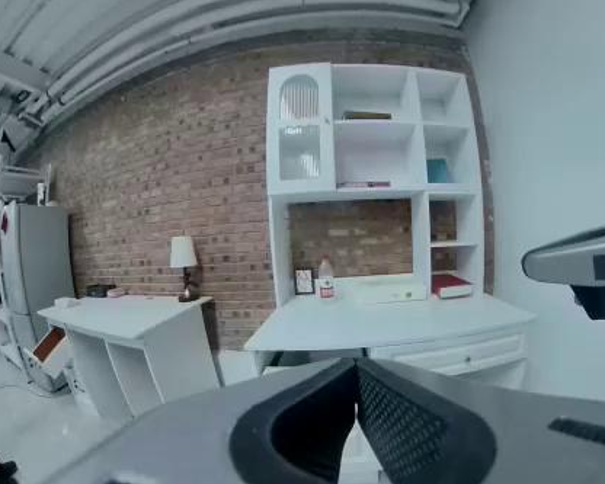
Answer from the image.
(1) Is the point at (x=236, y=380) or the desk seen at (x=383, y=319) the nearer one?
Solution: The desk seen at (x=383, y=319).
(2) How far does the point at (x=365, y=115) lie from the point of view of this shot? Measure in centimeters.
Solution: 91.6 centimeters.
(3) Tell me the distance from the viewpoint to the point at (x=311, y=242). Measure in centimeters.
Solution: 127.6 centimeters.
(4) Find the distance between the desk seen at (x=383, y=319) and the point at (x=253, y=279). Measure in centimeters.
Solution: 84.8 centimeters.
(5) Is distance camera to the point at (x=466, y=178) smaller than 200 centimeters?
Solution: Yes.
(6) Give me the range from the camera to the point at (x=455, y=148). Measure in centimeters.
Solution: 97.1 centimeters.
